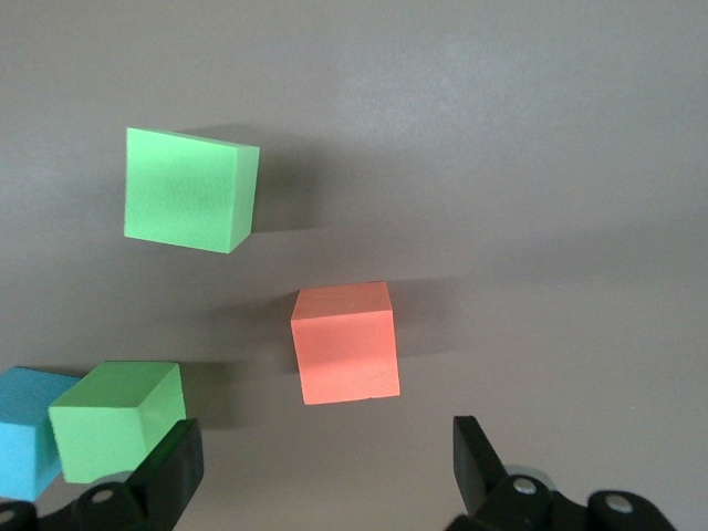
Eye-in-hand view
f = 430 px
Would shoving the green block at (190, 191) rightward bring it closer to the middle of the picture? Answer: yes
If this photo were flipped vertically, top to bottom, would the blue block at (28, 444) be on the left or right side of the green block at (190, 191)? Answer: left
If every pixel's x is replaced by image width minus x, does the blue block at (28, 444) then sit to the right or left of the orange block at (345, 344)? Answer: right
